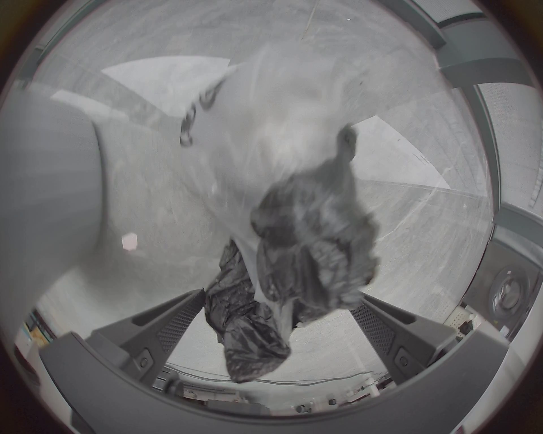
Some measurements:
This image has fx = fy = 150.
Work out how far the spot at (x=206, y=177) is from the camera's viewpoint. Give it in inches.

Roughly 2.3in.

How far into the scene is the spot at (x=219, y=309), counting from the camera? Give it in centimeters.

About 8.6cm.

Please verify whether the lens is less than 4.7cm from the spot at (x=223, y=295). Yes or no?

No

